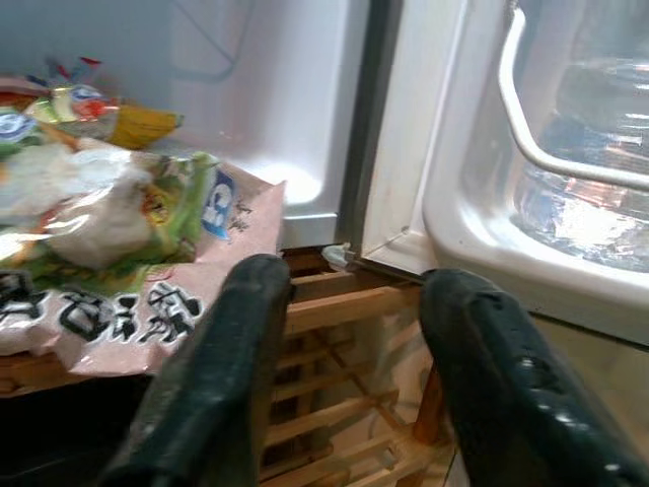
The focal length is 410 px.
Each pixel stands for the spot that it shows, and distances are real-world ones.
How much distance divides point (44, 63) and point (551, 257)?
0.384 m

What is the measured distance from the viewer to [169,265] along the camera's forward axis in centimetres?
19.0

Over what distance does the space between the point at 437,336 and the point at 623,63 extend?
0.421 feet

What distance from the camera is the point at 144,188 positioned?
0.184 meters

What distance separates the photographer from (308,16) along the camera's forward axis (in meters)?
0.280

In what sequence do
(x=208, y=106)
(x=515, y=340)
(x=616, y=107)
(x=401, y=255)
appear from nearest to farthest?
(x=515, y=340), (x=616, y=107), (x=401, y=255), (x=208, y=106)

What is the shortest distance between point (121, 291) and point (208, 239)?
0.052m

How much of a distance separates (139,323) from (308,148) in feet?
0.563

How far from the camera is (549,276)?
0.160 meters

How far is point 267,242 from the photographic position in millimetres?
212

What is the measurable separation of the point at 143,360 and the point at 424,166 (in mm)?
153

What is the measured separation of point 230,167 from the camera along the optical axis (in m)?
0.226

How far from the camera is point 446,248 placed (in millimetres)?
173

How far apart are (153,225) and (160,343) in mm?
56

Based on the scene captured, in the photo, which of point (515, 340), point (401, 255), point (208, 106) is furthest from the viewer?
point (208, 106)

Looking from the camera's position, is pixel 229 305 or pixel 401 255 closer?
pixel 229 305

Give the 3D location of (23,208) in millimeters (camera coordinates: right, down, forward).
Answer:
(-121, -12, 165)

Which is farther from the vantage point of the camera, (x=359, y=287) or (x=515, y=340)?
(x=359, y=287)

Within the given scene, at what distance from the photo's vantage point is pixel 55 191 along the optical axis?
172 mm

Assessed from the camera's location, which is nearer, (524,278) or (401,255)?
(524,278)

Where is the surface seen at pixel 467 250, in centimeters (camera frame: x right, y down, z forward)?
(6.0, 0.5, 16.8)

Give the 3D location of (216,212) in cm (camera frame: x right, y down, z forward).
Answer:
(-5.7, -1.4, 22.1)

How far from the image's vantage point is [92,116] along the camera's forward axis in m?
0.264
